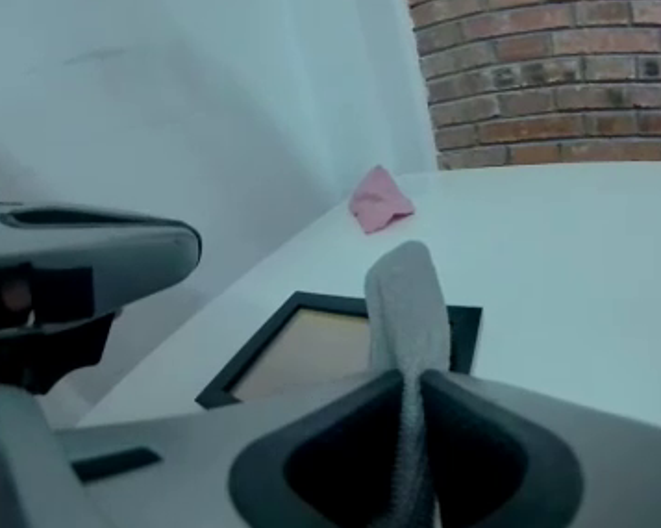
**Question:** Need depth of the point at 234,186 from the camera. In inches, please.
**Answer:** 16.9

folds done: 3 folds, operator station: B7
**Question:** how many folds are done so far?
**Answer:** 3 folds are done so far.

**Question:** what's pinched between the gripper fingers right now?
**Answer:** A grey cloth is held between the gripper fingers.

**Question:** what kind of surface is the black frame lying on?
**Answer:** It's lying on a plain white tabletop.

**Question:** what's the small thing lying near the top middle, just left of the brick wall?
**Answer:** a crumpled pink cloth

